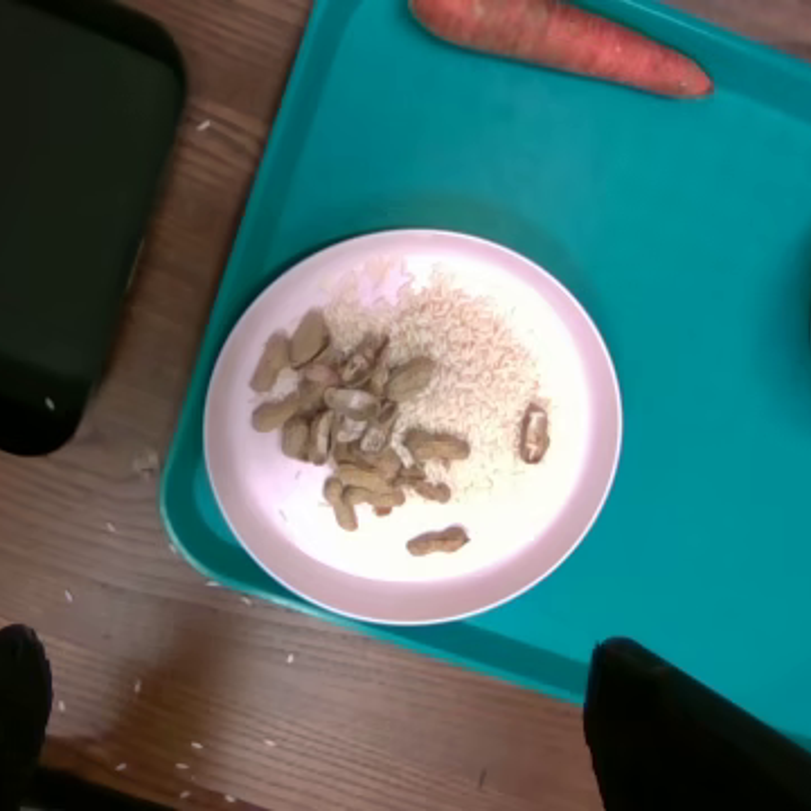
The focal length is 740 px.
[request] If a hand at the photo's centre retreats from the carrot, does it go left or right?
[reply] Left
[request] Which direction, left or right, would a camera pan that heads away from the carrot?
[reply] Left
